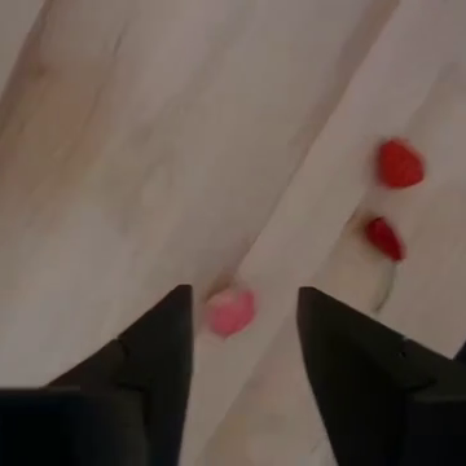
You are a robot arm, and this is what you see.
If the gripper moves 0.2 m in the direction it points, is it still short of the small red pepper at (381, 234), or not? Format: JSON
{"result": false}

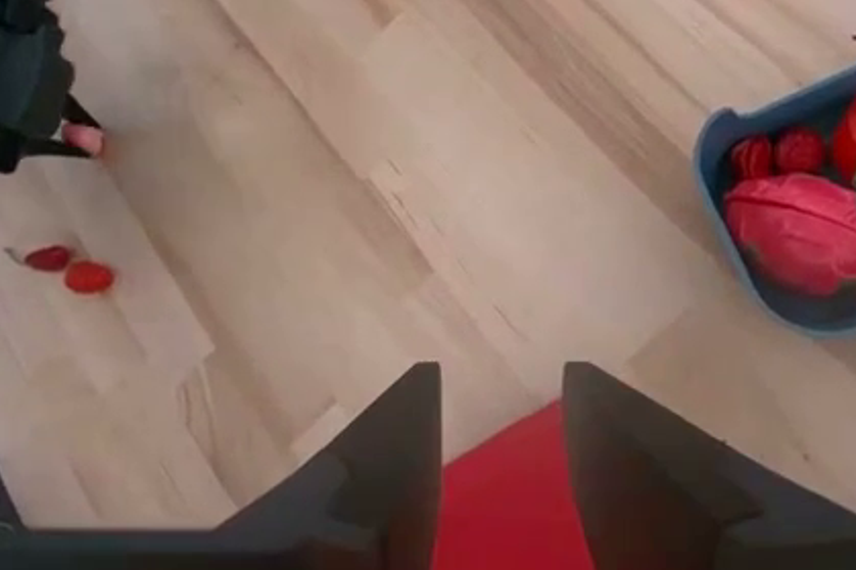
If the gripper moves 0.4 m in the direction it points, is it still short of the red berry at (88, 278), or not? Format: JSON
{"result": false}

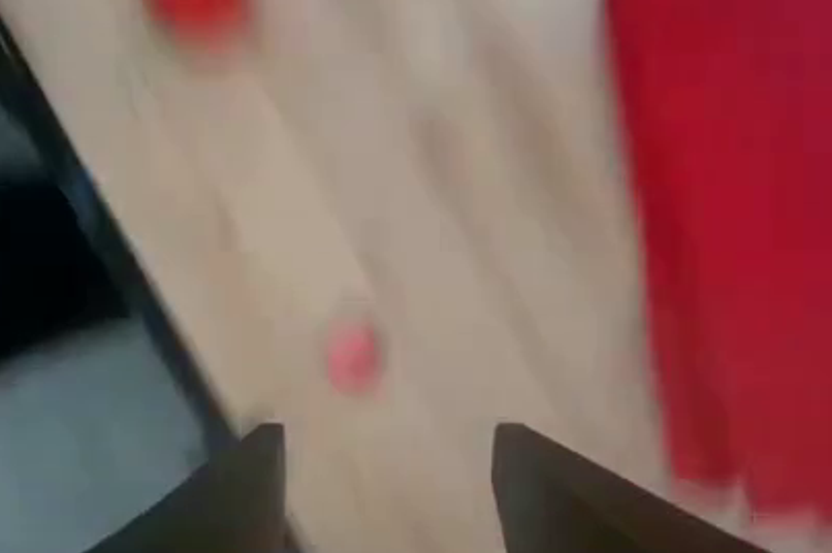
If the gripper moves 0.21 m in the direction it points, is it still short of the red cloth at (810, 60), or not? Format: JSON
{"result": false}

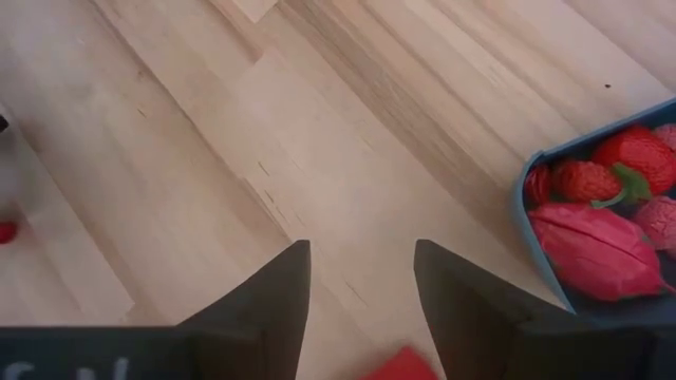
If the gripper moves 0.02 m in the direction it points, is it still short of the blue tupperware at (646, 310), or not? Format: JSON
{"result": true}

